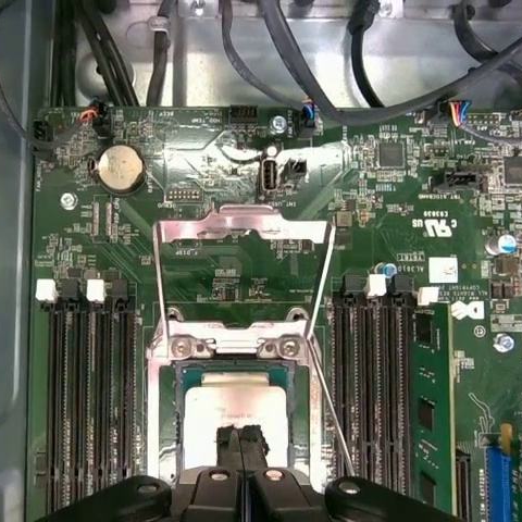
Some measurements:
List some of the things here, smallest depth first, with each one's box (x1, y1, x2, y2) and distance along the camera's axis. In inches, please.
1. black cable: [221, 0, 302, 109], 5.8 in
2. blue connector slot: [486, 447, 512, 522], 7.1 in
3. black memory slot: [73, 306, 90, 501], 7.2 in
4. metal CPU socket bracket: [147, 204, 349, 487], 7.3 in
5. black memory slot: [46, 307, 65, 513], 7.3 in
6. black memory slot: [92, 308, 112, 490], 7.3 in
7. black memory slot: [389, 297, 414, 494], 7.3 in
8. black memory slot: [113, 300, 135, 481], 7.4 in
9. black memory slot: [356, 303, 374, 478], 7.4 in
10. black cable: [350, 27, 385, 108], 8.1 in
11. black cable: [73, 0, 126, 107], 8.2 in
12. black cable: [84, 0, 139, 107], 8.2 in
13. black cable: [146, 0, 175, 107], 8.3 in

